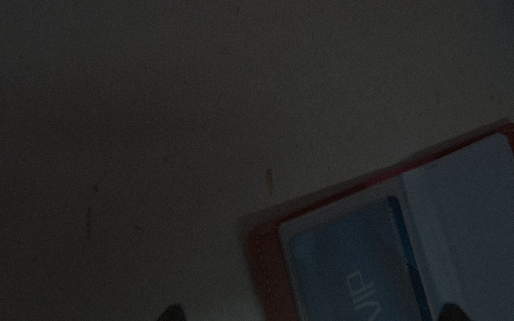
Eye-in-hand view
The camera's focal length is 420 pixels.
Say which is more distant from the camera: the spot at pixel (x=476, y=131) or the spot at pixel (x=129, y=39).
The spot at pixel (x=476, y=131)
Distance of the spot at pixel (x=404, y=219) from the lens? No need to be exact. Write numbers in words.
Seven inches
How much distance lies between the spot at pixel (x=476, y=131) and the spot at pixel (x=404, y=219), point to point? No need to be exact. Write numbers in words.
Three inches
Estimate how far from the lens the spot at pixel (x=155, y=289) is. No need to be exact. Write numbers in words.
Seven inches
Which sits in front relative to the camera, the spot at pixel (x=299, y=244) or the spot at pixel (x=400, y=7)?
The spot at pixel (x=299, y=244)
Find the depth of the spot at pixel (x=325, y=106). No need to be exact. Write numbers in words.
Seven inches
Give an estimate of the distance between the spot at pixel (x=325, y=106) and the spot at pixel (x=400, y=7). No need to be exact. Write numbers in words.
Three inches
